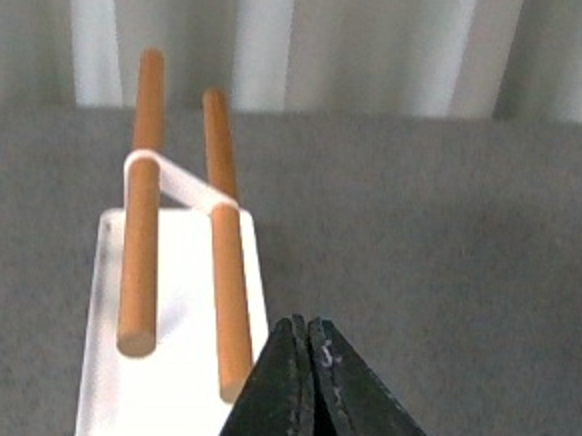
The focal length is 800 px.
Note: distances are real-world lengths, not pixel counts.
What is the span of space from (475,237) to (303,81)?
22.1cm

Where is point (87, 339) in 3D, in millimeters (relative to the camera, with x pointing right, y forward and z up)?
(-120, 462, -71)

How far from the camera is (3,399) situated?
427 mm

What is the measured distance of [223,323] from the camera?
0.342 metres

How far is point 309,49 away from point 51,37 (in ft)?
0.774

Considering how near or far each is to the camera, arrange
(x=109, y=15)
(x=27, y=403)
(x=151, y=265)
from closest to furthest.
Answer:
(x=151, y=265), (x=27, y=403), (x=109, y=15)

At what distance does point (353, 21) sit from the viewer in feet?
2.316

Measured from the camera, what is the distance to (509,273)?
56.7cm

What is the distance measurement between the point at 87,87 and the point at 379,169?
0.895 ft

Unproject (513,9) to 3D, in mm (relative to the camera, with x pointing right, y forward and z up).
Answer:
(190, 696, 180)

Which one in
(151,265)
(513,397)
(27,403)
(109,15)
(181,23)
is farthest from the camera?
(181,23)

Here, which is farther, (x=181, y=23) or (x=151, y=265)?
(x=181, y=23)

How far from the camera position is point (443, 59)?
2.368 ft

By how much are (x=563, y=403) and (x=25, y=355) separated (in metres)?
0.309

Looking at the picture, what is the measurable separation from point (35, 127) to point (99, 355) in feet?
0.936

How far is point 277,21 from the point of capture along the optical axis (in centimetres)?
67.4

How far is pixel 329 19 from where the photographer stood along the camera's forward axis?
68.9 centimetres

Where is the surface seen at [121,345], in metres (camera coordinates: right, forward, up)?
(-0.063, 0.295, -0.047)

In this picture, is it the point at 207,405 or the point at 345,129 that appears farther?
the point at 345,129

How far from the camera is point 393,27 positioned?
0.723 m

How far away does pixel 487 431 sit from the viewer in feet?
1.472

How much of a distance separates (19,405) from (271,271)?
7.39 inches

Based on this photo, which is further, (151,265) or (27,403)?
(27,403)
